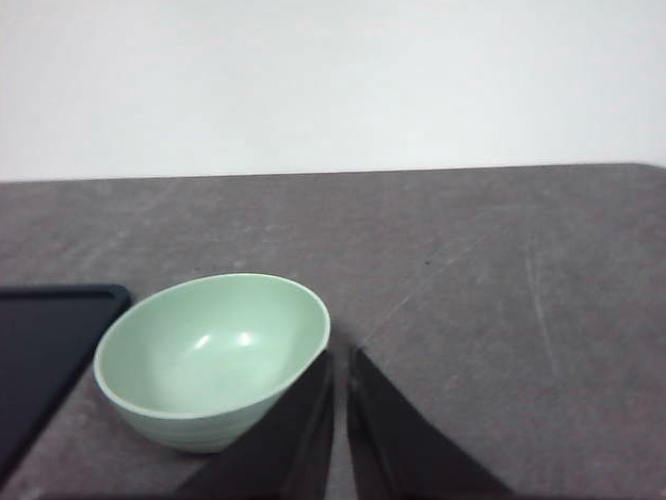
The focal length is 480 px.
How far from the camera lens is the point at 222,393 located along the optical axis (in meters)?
0.327

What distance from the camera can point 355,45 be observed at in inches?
25.13

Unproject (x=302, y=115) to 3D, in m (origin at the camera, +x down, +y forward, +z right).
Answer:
(-0.191, 0.685, -0.044)

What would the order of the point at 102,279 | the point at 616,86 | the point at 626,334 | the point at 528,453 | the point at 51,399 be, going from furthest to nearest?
1. the point at 616,86
2. the point at 102,279
3. the point at 626,334
4. the point at 51,399
5. the point at 528,453

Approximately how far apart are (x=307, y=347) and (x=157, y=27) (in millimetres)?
520

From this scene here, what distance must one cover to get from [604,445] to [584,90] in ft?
1.773

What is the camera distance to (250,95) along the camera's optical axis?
0.674 metres

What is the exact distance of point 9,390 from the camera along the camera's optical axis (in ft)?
1.083

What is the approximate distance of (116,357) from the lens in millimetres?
296

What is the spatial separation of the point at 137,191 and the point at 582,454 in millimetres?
621

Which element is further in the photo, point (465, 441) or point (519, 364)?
point (519, 364)

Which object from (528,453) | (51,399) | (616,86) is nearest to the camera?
(528,453)

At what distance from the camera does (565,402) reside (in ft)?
0.990

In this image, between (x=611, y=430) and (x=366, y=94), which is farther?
(x=366, y=94)

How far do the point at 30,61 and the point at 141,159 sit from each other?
0.186m

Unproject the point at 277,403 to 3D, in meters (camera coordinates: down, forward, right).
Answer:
(0.030, 0.095, -0.011)

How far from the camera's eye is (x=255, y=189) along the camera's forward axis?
26.61 inches

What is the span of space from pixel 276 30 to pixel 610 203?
1.542 feet

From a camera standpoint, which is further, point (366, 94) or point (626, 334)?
point (366, 94)

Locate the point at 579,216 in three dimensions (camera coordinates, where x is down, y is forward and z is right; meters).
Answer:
(-0.037, 0.546, 0.279)

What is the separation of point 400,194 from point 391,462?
57.7 centimetres

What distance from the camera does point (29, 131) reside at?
70.8cm

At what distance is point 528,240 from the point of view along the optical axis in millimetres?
502
